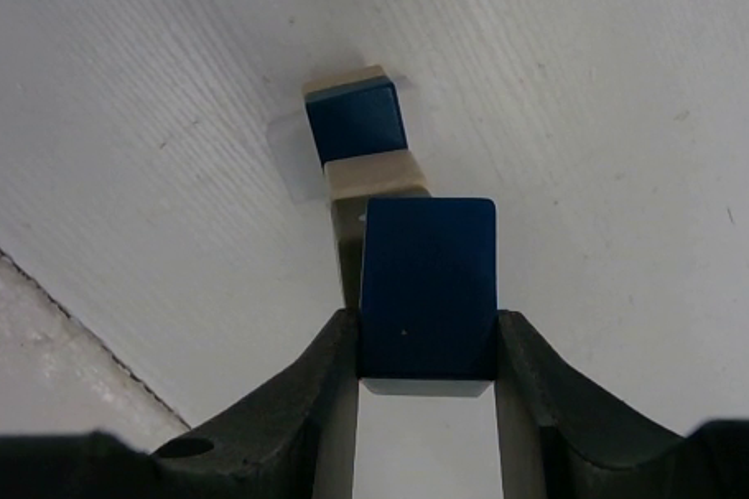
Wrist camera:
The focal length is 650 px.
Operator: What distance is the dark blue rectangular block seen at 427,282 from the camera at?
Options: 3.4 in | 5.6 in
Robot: 5.6 in
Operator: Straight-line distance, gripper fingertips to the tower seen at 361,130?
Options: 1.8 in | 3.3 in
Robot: 3.3 in
